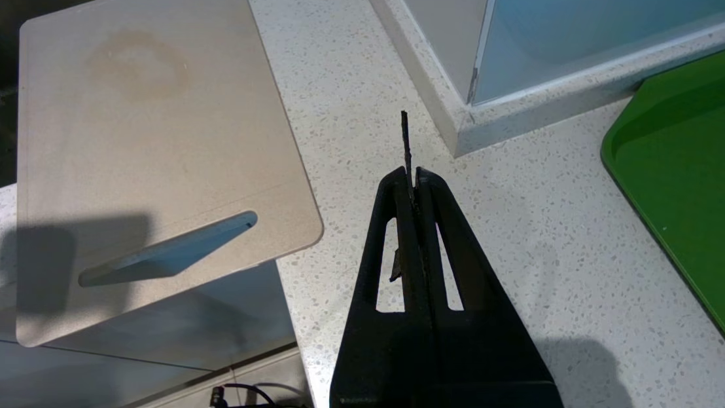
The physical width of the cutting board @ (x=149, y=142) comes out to 248 millimetres.
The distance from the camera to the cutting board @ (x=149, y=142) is 395 millimetres.
